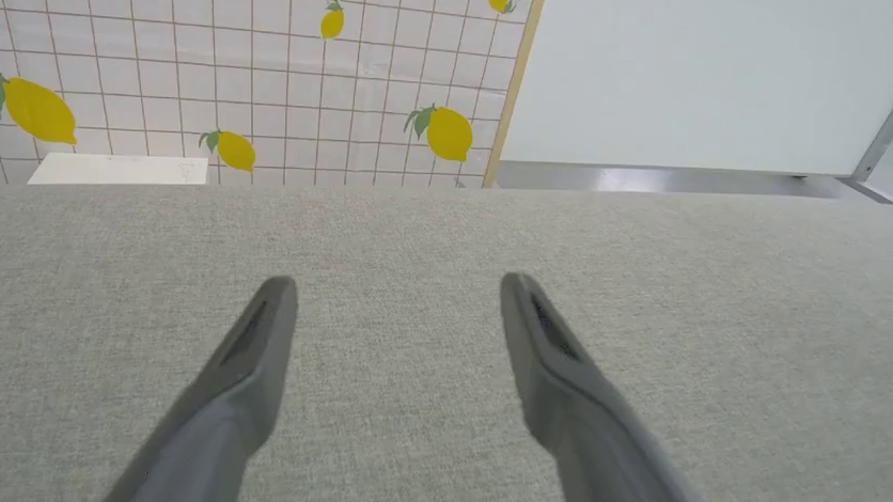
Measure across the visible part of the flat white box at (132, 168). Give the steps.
Physical size ≈ 22.6 cm
Opposite edges: (38, 168), (207, 169)
Apparent size = √((207 − 38)² + (169 − 168)²) = 169 px
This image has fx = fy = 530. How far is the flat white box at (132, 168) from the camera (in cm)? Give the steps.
Depth = focal length × physical size / apparent size = 530 × 22.6 / 169 = 70.9 cm
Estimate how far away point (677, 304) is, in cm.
26.0
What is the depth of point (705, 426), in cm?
19.1
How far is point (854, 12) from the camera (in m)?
1.098
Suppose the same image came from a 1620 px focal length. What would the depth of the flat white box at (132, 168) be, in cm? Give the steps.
Depth = focal length × physical size / apparent size = 1620 × 22.6 / 169 = 216.6 cm
